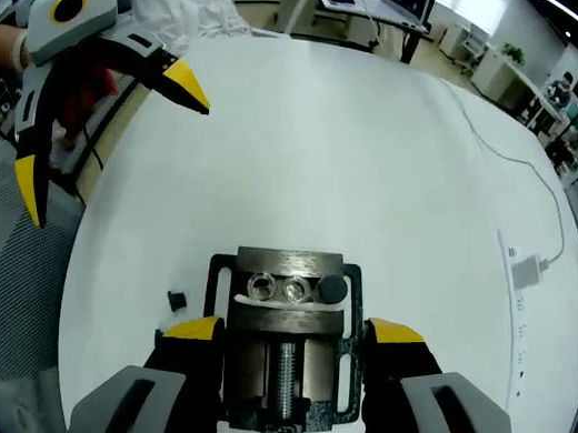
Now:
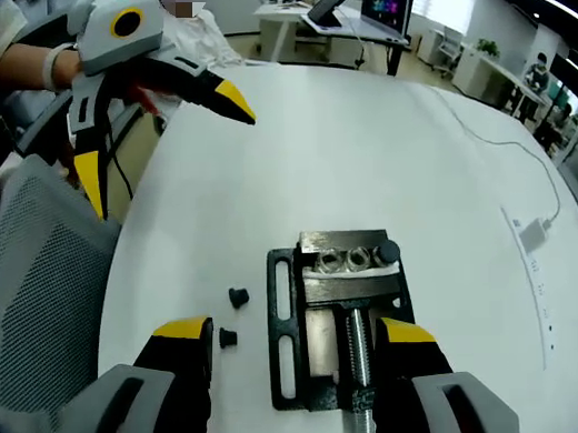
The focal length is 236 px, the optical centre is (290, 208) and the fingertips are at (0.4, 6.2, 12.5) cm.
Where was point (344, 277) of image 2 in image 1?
[276, 307]
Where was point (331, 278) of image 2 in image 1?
[261, 306]
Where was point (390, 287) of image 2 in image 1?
[330, 325]
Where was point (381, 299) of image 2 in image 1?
[319, 336]
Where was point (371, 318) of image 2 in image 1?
[306, 352]
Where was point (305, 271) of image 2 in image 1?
[234, 292]
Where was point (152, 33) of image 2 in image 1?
[95, 15]
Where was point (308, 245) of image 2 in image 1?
[244, 263]
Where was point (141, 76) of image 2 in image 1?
[97, 56]
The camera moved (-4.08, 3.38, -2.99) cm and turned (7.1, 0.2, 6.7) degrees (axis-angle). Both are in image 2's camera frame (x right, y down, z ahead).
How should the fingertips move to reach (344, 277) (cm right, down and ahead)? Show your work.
Same point in image 1: (276, 307)
Lens distortion: small
Corrected for the turn = (276, 307) rotated by (-7.1, -0.2, -6.7) degrees = (288, 345)
Parallax in y = 345 - 277 = 68 px
Pixels from centre = 345 - 208 = 137 px
Depth = (focal length · move down - pixels from centre · move ahead) / parallax = (236 · 3.38 - 137 · (-2.99)) / 68 = (797.68 - (-409.63)) / 68 = 1207.31 / 68 = 17.8 cm
Right of the camera ≈ 4.3 cm
Down from the camera ≈ 5.4 cm
From the fingertips = (right, down, depth) - fingertips = (4.3, 5.4, 17.8) - (0.4, 6.2, 12.5) = (3.9, -0.8, 5.3) cm
If I closed now, would that point be between the fingertips? no
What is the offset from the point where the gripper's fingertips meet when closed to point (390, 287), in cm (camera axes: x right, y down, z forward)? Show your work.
Same point in image 1: (330, 325)
Lens distortion: significant, but it mostly cancels in the depth
Corrected for the turn = (330, 325) rotated by (-7.1, -0.2, -6.7) degrees = (348, 358)
Parallax in y = 358 - 287 = 71 px
Pixels from centre = 358 - 208 = 150 px
Depth = (focal length · move down - pixels from centre · move ahead) / parallax = (236 · 3.38 - 150 · (-2.99)) / 71 = (797.68 - (-448.5)) / 71 = 1246.18 / 71 = 17.6 cm
Right of the camera ≈ 8.4 cm
Down from the camera ≈ 6.5 cm
From the fingertips = (right, down, depth) - fingertips = (8.4, 6.5, 17.6) - (0.4, 6.2, 12.5) = (8.0, 0.3, 5.1) cm
If I closed now, would that point be between the fingertips? no
